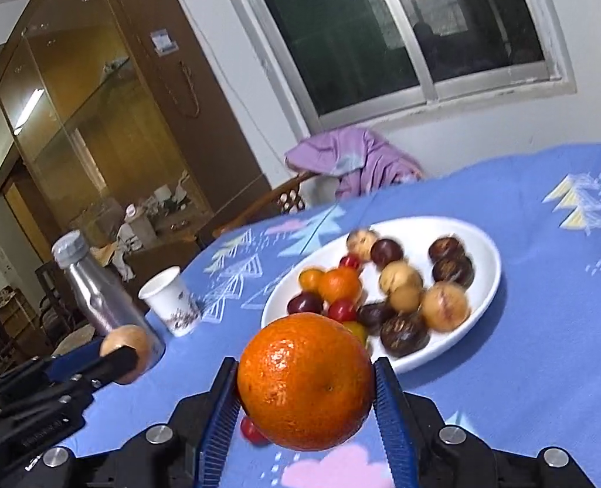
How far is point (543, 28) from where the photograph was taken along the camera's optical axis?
95.8 cm

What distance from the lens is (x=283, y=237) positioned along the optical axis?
0.649 m

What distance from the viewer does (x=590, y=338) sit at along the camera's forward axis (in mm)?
218

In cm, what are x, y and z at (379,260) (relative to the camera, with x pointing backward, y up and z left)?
(-41.1, -1.9, -9.1)

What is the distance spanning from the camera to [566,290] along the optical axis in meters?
0.273

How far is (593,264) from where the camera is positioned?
280 millimetres

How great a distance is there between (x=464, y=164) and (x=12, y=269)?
485.0 cm

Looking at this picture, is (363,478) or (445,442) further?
(363,478)

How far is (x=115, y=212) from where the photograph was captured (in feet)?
5.534

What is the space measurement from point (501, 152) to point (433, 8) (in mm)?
634

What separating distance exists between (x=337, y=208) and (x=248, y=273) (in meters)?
0.208

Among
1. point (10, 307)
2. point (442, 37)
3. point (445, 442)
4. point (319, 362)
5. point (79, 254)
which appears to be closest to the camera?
point (445, 442)

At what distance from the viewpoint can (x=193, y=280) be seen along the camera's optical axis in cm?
67.5

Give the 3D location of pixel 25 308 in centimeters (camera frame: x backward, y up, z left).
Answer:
(-360.2, -73.6, 354.7)

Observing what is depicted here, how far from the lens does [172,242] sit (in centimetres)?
129.0

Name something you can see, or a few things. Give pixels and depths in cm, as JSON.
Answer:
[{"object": "pear", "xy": [128, 335], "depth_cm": 23.2}]

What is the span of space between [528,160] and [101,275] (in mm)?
675

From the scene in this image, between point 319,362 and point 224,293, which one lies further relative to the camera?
point 224,293
